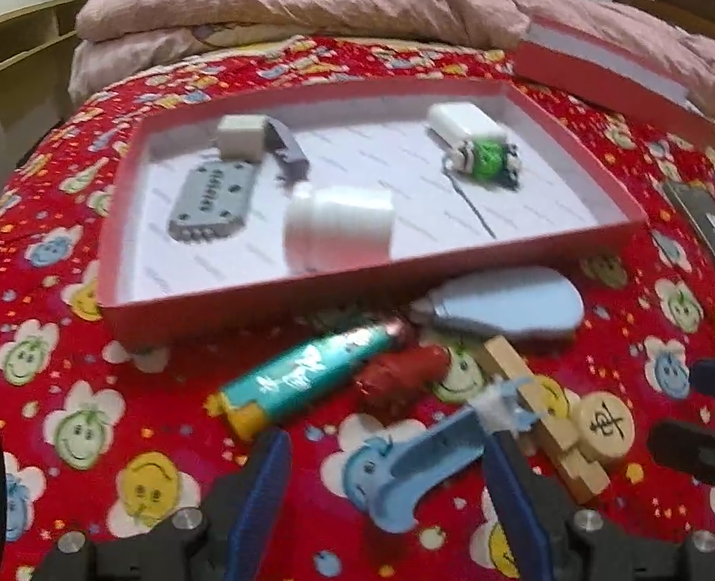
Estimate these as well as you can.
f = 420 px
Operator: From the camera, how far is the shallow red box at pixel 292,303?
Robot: ~16.4 cm
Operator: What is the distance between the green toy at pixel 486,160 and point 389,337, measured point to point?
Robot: ~14.0 cm
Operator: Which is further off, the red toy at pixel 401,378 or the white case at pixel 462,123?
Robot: The white case
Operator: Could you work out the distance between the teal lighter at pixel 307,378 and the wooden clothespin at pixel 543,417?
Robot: ~9.0 cm
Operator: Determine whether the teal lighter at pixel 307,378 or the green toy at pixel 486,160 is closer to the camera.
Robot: The teal lighter
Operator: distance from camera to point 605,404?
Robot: ~14.4 cm
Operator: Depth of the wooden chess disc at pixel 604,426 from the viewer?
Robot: ~13.8 cm
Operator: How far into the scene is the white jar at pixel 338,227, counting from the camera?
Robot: ~16.1 cm
